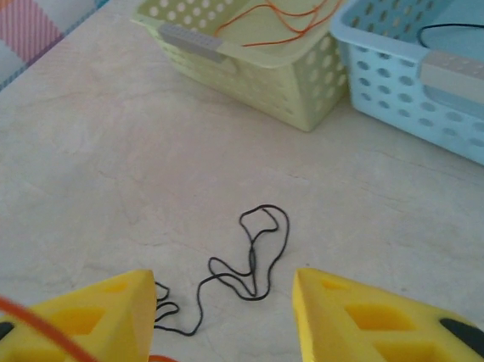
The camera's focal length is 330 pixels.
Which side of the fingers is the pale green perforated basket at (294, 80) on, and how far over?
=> right: 1.9 in
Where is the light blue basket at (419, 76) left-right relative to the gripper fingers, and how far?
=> right: 4.0 in
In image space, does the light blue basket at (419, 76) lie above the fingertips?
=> yes
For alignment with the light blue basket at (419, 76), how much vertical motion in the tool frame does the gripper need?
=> up: 1.4 in
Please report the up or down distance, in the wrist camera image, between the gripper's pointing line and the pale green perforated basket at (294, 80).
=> up: 0.9 in
